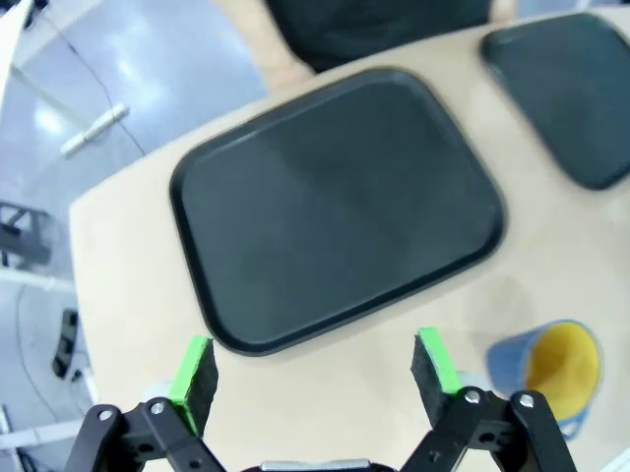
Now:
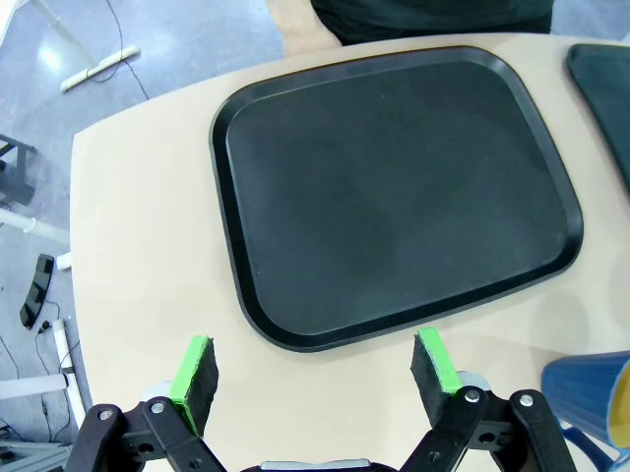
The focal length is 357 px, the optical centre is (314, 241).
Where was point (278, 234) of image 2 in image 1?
[229, 263]
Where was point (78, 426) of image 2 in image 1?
hidden
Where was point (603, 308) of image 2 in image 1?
[544, 283]
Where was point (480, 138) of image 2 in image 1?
[393, 150]
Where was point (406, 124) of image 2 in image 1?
[324, 153]
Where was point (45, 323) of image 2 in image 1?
[77, 371]
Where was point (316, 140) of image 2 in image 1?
[252, 181]
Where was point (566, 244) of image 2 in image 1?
[493, 229]
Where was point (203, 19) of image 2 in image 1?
[183, 68]
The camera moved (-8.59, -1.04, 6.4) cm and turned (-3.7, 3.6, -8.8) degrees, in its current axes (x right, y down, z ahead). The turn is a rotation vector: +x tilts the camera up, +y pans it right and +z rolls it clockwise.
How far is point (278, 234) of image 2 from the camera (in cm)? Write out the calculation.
In image 1: (229, 263)
Lens distortion: small
Corrected for the turn = (229, 263) rotated by (3.7, -3.6, 8.8) degrees = (204, 225)
Disparity in x = 204 - 278 = -74 px
Pixels from centre = 204 - 314 = -110 px
Depth = (focal length × move right - pixels from centre × move ahead) / disparity = (357 × (-8.59) - (-110) × 6.4) / (-74) = (-3066.63 - (-704)) / (-74) = -2362.63 / (-74) = 31.9 cm
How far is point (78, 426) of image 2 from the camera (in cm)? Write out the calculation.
In image 1: hidden, so can't triangulate
Depth by eye ≈ 106.7 cm
